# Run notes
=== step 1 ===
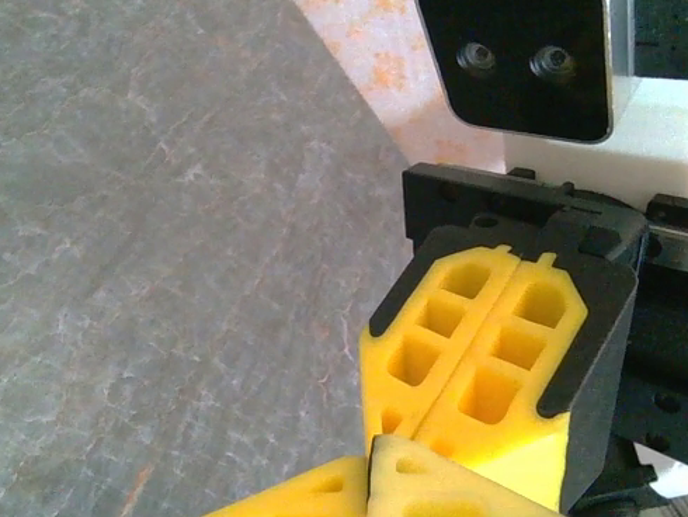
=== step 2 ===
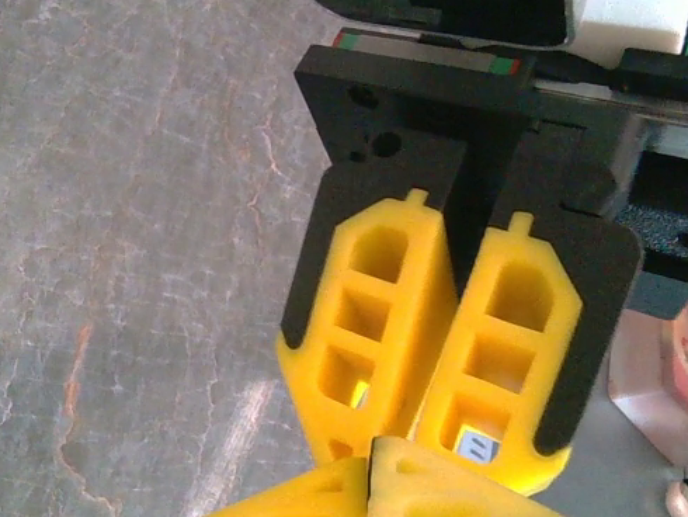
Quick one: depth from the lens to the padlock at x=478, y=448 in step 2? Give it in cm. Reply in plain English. 9.6 cm.
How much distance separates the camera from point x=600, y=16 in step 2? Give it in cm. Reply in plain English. Maybe 9.8 cm.
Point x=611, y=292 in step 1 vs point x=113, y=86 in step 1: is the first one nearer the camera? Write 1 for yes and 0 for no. 1
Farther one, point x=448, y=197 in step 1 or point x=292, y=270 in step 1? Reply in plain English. Point x=292, y=270 in step 1 is further.
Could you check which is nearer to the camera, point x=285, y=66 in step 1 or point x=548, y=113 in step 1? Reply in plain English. Pretty sure it's point x=548, y=113 in step 1.
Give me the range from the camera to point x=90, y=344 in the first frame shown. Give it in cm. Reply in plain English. Around 31.5 cm.
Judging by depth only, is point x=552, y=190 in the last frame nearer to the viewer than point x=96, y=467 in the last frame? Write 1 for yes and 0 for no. 1
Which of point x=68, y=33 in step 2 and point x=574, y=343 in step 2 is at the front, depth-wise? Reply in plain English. Point x=574, y=343 in step 2 is in front.
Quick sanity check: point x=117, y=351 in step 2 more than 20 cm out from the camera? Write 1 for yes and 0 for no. 1
